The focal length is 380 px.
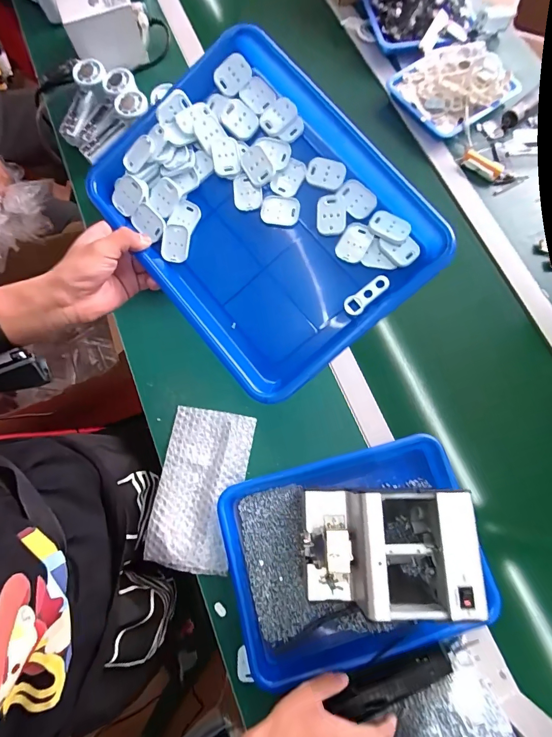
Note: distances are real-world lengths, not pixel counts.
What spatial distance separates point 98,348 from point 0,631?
837 mm

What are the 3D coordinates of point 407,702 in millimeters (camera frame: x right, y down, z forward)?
(158, 400, 455)

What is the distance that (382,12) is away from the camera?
765 millimetres

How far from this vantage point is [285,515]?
54.2 centimetres

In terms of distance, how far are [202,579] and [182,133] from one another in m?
0.562

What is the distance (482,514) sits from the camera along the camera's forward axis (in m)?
0.989

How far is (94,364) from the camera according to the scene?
40.64 inches

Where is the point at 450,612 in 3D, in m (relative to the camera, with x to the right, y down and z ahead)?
(0.175, 0.244, 0.381)

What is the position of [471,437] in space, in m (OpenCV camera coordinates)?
(0.536, 0.190, 1.041)

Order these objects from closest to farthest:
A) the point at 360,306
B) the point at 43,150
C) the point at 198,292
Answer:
the point at 360,306 → the point at 198,292 → the point at 43,150

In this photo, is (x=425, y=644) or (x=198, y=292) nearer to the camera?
(x=198, y=292)

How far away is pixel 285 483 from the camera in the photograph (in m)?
0.540

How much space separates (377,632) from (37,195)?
0.966 m

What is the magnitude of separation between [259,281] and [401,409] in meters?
0.507

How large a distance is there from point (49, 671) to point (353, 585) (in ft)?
1.020

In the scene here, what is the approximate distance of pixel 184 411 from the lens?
0.590m

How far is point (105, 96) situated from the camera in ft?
2.307

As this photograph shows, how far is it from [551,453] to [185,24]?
56.89 inches

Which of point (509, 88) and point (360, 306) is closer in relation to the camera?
point (360, 306)

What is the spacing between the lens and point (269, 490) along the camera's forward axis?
0.551 meters

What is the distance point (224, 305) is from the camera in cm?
41.6

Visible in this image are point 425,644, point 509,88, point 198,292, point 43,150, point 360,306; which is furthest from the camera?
point 43,150
